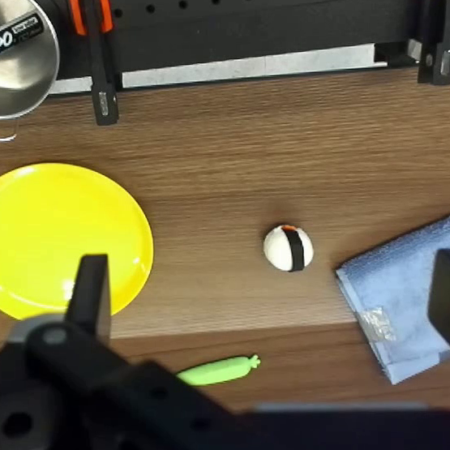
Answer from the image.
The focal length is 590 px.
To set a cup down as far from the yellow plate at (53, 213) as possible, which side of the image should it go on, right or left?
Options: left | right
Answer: right
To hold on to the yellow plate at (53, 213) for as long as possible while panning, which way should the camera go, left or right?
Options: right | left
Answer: left
